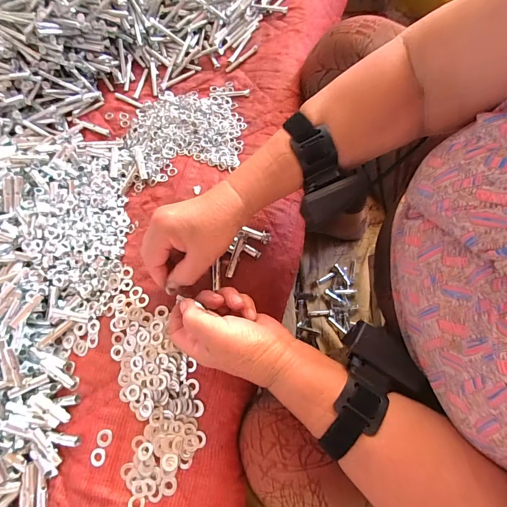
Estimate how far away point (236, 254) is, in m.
0.38
